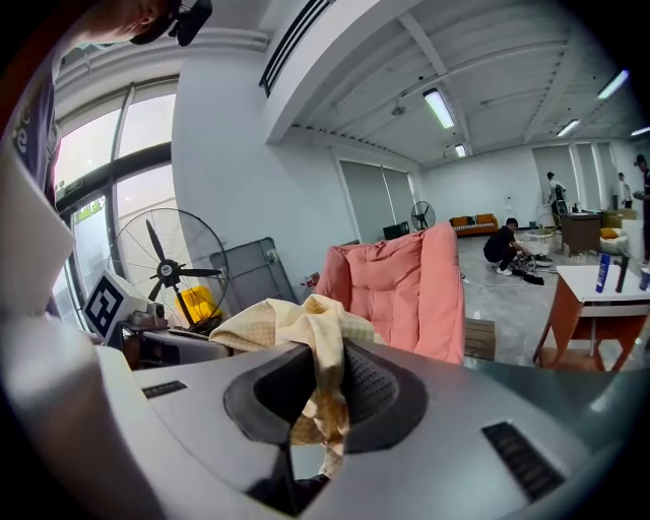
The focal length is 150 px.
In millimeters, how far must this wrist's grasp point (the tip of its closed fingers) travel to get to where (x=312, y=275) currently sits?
1884

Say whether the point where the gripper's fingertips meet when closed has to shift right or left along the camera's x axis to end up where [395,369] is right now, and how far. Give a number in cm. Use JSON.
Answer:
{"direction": "right", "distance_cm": 4.0}

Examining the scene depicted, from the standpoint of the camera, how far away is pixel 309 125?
191.8cm

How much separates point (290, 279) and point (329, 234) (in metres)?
0.898

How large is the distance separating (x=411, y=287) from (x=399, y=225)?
2.594m

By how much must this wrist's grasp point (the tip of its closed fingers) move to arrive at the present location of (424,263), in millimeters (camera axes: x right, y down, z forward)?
(386, -40, 447)

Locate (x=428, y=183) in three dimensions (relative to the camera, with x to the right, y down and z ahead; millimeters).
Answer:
(3406, -2636, 4398)

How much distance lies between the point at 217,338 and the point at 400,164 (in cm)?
516.7

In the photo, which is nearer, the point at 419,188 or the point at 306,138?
the point at 306,138

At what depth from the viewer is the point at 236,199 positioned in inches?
59.76

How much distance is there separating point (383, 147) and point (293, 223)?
317.0 cm

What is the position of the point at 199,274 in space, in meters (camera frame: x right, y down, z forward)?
(-0.817, 0.092, 0.803)

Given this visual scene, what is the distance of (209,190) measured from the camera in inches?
52.65

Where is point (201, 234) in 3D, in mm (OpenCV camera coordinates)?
(-1271, -262, 1270)

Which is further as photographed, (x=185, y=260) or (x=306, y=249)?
(x=306, y=249)

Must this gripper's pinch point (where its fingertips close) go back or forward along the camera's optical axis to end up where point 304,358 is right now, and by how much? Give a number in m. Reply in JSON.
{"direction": "back", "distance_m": 0.020}

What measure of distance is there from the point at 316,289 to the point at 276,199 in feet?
4.916

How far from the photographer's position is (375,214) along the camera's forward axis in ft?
10.663

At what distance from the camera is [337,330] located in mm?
100

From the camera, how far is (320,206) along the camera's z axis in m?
2.210

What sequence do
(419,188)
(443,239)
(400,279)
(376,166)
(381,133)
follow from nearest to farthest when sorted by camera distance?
(443,239) < (400,279) < (381,133) < (376,166) < (419,188)

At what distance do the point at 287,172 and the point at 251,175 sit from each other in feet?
1.681

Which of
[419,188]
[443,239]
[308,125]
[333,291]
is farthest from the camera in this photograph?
[419,188]

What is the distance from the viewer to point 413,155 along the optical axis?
148.43 inches

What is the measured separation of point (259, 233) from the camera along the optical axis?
1676 mm

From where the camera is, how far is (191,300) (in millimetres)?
1197

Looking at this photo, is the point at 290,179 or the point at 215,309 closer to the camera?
the point at 215,309
